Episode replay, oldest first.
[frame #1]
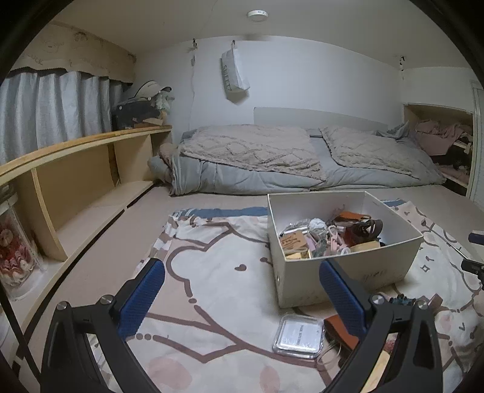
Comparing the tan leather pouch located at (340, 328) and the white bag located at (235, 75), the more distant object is the white bag.
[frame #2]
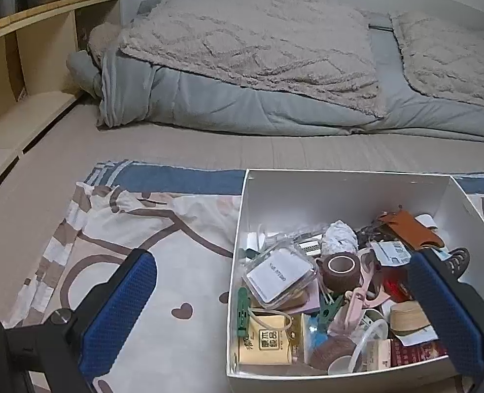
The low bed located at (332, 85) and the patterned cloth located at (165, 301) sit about 24 in from each other.
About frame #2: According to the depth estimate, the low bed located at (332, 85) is 27 in from the camera.
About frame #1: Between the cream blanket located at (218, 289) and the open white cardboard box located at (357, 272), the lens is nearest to the open white cardboard box.
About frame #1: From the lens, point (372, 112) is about 42 in away.
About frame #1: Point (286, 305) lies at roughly 11 in from the camera.
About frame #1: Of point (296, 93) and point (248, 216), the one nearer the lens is point (248, 216).
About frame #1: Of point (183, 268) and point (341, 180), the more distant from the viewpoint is point (341, 180).
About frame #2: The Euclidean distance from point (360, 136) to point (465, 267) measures 20 in.
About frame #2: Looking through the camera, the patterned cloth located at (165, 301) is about 14 in away.
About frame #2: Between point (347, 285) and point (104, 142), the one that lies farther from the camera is point (104, 142).
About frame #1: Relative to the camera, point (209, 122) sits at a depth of 45 in.
